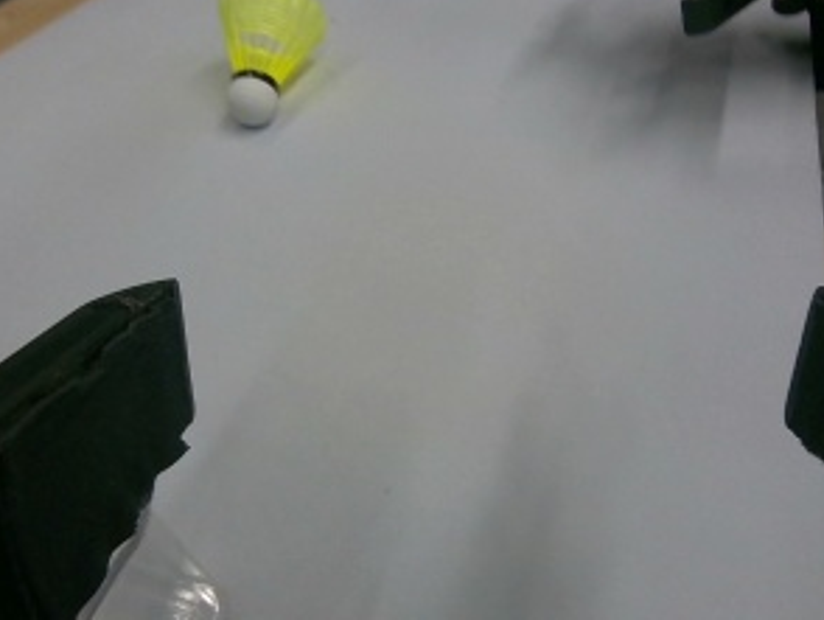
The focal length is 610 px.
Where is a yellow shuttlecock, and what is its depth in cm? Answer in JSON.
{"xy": [273, 12], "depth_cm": 33.7}
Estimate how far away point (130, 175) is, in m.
0.316
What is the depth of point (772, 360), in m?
0.246
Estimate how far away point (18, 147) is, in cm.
33.0
